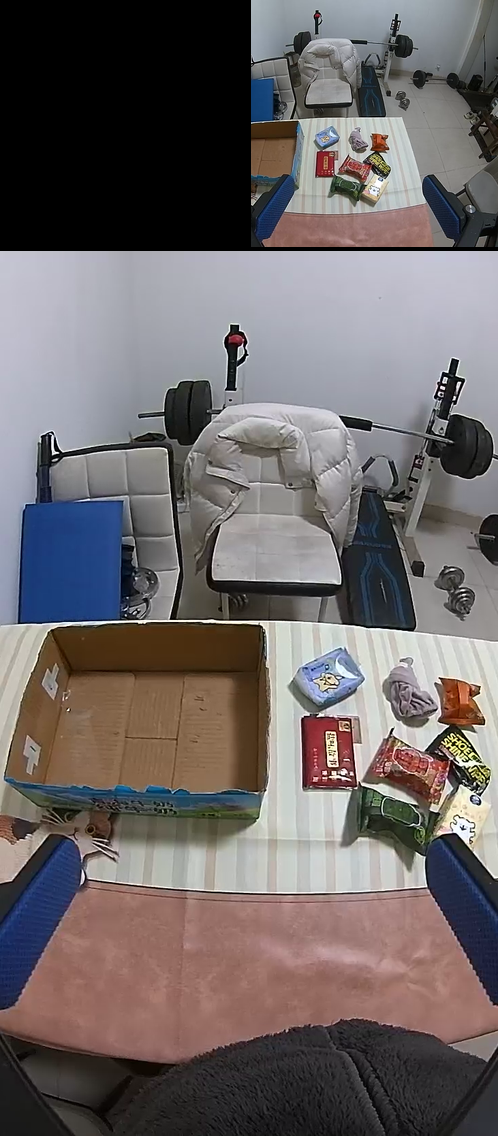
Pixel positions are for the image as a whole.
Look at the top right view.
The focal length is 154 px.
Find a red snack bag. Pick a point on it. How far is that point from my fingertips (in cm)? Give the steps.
Where the fingertips would meet: pixel (359, 173), depth ≈ 12.9 cm
Red snack bag: pixel (356, 168), depth ≈ 59.7 cm
Ahead = object depth - fingertip depth = 59.7 - 12.9 = 46.8 cm
Right of the fingertips ≈ -1.0 cm
Down from the fingertips ≈ 10.8 cm
Distance = sqrt(ahead^2 + right^2 + down^2) = sqrt(46.8^2 + (-1.0)^2 + 10.8^2) = 48.0 cm
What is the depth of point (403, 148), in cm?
70.1
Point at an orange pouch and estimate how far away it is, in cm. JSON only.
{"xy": [379, 142], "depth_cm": 66.3}
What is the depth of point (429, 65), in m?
2.35
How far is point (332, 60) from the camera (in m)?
1.38
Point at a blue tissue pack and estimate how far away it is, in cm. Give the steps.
Pixel: (326, 137)
Edges: (316, 143), (337, 132)
Size in the image = sqrt((337 - 316)^2 + (143 - 132)^2) = 24 px
True size ≈ 10.6 cm
Depth = focal length * true size / size in the image = 154 * 10.6 / 24 = 68.0 cm
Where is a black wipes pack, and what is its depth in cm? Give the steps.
Pixel: (379, 164)
Edges: (369, 155), (388, 175)
Size in the image = sqrt((388 - 369)^2 + (175 - 155)^2) = 28 px
True size ≈ 11.6 cm
Depth = focal length * true size / size in the image = 154 * 11.6 / 28 = 63.8 cm
